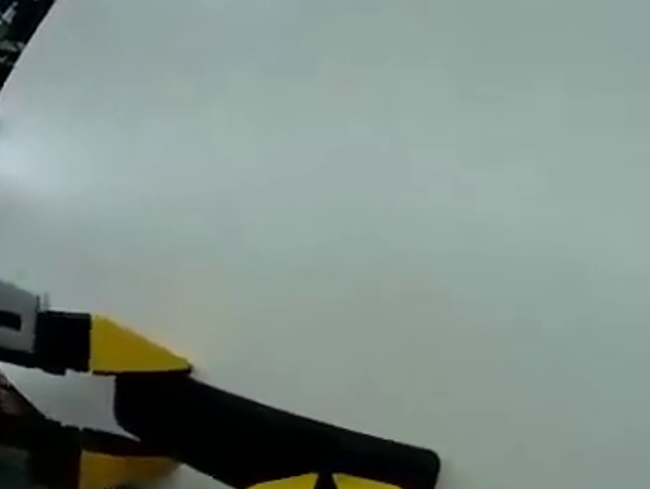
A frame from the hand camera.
What is the distance between the camera and the point at column 125, row 163? about 0.225 m
Between the point at column 193, row 321 and the point at column 422, row 281, which is nearer the lens? the point at column 422, row 281
What's the length of the vector from the point at column 125, row 163 to the point at column 378, row 345? about 0.196 m
At what distance from the camera does the point at column 378, row 345 appear? about 0.135 m
Next, the distance between the point at column 422, row 281 and the point at column 381, row 24. about 0.135 m
Which one is less deep in the scene, the point at column 381, row 24 or the point at column 542, row 392? the point at column 542, row 392
